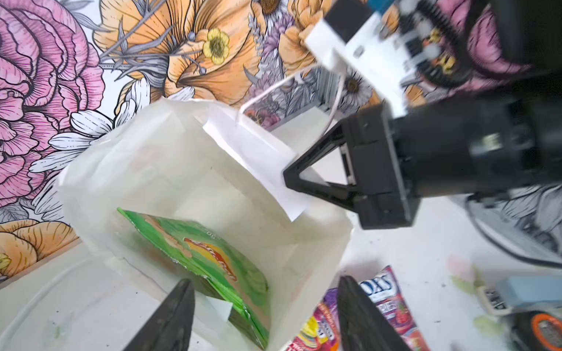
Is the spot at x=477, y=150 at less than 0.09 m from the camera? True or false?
False.

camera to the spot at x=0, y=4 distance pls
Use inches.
Approx. 9.9 in.

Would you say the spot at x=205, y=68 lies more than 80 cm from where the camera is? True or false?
False.

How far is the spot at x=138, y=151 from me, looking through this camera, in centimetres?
Approx. 24.4 cm.

